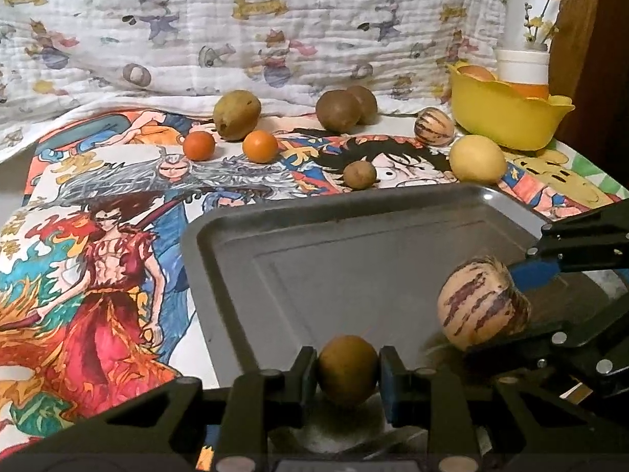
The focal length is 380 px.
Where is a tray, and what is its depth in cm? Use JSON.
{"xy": [282, 277], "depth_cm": 23.4}
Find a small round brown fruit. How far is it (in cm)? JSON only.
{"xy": [347, 360], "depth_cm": 14.7}
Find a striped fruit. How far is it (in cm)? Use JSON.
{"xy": [481, 305], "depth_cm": 16.9}
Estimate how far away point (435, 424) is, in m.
0.08
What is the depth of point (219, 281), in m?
0.22
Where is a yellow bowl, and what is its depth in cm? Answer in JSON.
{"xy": [490, 109], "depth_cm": 47.9}
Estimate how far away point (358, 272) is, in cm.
24.9
